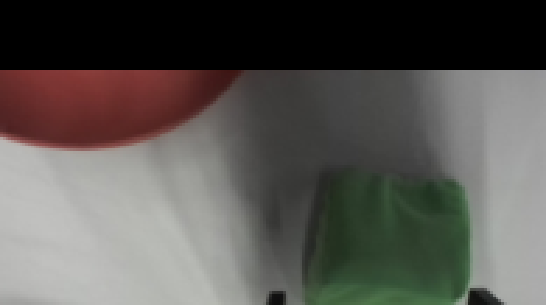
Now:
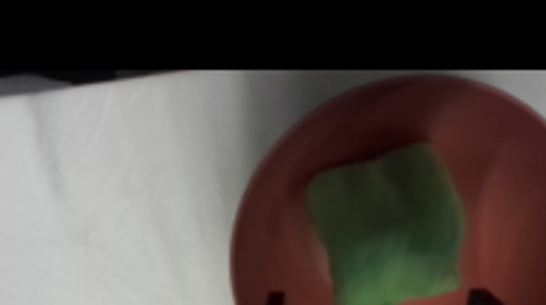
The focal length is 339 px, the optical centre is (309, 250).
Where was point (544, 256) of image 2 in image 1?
out of view
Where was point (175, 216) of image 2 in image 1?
out of view
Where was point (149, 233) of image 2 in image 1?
out of view
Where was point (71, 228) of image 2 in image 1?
out of view
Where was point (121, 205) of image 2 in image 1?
out of view
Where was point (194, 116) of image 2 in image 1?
out of view
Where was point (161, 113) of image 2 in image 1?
out of view
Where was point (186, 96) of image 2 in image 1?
out of view
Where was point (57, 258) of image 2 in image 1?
out of view
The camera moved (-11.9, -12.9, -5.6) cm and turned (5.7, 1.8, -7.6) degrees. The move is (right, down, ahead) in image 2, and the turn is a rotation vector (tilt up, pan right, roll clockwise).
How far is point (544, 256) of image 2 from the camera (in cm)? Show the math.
Same point in image 1: out of view, so can't triangulate
Depth ≈ 18.3 cm
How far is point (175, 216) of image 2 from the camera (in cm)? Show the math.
Same point in image 1: out of view, so can't triangulate
Depth ≈ 21.4 cm
